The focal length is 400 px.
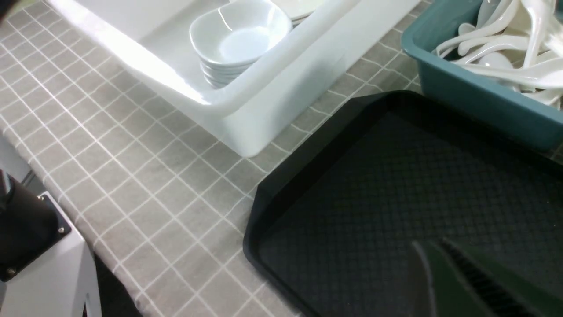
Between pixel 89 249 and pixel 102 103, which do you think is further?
pixel 102 103

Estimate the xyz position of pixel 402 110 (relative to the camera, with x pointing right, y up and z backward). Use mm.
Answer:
(148, 73, -525)

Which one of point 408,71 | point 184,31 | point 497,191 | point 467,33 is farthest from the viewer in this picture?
point 184,31

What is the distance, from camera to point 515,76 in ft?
1.530

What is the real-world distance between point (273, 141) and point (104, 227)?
236 millimetres

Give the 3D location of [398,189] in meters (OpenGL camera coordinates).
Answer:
(0.125, -0.028, -0.461)

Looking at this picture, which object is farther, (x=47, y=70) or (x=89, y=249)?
(x=47, y=70)

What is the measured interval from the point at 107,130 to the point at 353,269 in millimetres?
405

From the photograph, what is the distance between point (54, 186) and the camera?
0.543 metres

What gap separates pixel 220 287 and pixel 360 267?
0.496ft

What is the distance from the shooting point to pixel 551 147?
1.462 ft

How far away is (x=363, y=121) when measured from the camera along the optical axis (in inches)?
19.97

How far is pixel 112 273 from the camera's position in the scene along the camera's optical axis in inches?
18.22

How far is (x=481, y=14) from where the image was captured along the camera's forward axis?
53.2 centimetres

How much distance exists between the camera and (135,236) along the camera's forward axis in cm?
48.0

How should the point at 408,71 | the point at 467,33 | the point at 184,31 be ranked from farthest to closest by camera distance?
the point at 184,31 > the point at 408,71 > the point at 467,33

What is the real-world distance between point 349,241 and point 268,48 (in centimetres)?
26.5

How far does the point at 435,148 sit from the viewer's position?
0.484m

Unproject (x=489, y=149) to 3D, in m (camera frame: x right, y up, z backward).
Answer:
(0.235, 0.019, -0.472)

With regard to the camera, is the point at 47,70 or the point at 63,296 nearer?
the point at 63,296

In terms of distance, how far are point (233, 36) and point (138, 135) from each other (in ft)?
0.638

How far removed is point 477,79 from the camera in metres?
0.420

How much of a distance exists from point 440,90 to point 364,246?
21.4 cm
